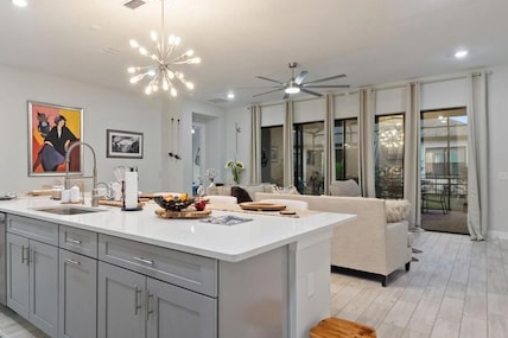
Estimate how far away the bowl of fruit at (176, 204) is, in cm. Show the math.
Endpoints: (154, 201), (195, 201)
Actual span ≈ 26.4 cm
Span in pixels = 195 - 154 = 41 px
Focal length ≈ 340 px
Depth = focal length * actual span / span in pixels = 340 * 26.4 / 41 = 218.9 cm
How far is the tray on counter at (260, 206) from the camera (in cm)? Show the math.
Endpoints: (239, 206), (286, 207)
Actual span ≈ 35.7 cm
Span in pixels = sqrt((286 - 239)^2 + (207 - 206)^2) = 47 px
Depth = focal length * actual span / span in pixels = 340 * 35.7 / 47 = 258.3 cm
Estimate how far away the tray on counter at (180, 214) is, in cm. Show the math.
Endpoints: (155, 214), (210, 214)
Actual span ≈ 35.8 cm
Span in pixels = 210 - 155 = 55 px
Depth = focal length * actual span / span in pixels = 340 * 35.8 / 55 = 221.3 cm
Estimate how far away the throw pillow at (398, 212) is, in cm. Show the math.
Endpoints: (385, 211), (409, 211)
Actual span ≈ 29.1 cm
Span in pixels = 409 - 385 = 24 px
Depth = focal length * actual span / span in pixels = 340 * 29.1 / 24 = 412.2 cm
